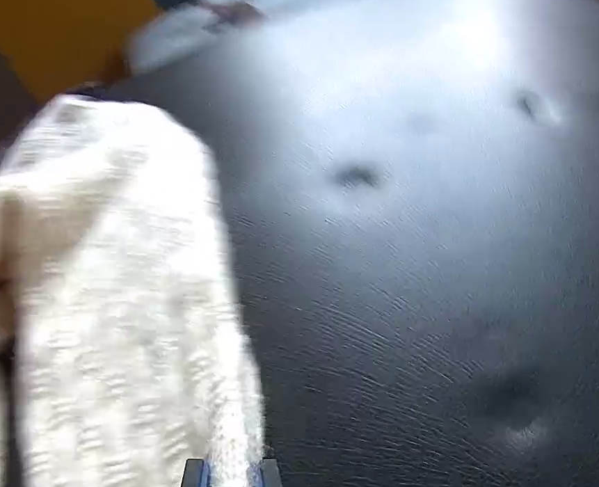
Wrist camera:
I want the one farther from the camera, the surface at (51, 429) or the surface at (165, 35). My answer is the surface at (165, 35).
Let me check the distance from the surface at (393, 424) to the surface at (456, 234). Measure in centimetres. About 8.9 cm.
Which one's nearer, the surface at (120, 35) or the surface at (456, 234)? The surface at (456, 234), by the look of it.
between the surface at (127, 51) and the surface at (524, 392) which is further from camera That would be the surface at (127, 51).
